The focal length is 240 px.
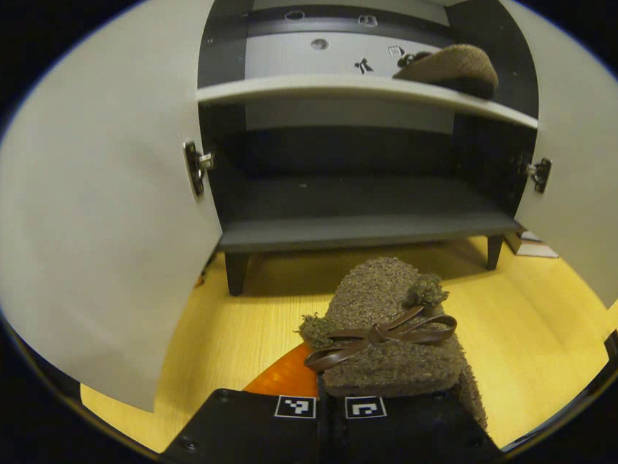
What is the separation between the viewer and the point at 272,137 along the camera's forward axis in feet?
1.522

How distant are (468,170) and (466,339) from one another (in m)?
0.390

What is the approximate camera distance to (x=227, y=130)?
31.9 cm

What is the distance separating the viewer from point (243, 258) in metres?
0.327

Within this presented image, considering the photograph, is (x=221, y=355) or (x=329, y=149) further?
(x=329, y=149)

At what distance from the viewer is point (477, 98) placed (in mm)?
176

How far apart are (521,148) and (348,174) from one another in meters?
0.342

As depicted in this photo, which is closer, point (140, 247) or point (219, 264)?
point (140, 247)

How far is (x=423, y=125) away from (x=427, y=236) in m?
0.362

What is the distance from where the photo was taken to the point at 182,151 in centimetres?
17.3

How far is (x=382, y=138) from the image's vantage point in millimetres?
461

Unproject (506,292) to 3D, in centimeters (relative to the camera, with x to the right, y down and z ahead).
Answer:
(32.5, 11.4, 27.0)

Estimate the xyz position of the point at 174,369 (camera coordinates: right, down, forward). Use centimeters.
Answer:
(-18.8, 20.2, 21.9)

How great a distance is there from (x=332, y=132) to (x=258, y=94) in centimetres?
29.3

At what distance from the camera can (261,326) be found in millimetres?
289

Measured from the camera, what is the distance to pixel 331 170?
48.9 cm

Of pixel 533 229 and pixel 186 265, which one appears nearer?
pixel 186 265

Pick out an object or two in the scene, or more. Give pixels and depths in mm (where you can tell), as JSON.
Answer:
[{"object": "wooden floor", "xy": [550, 334]}, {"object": "white shelf", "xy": [310, 89], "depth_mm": 190}, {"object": "shoe cabinet", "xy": [353, 222], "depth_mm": 284}, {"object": "brown fuzzy shoe", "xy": [382, 328]}]
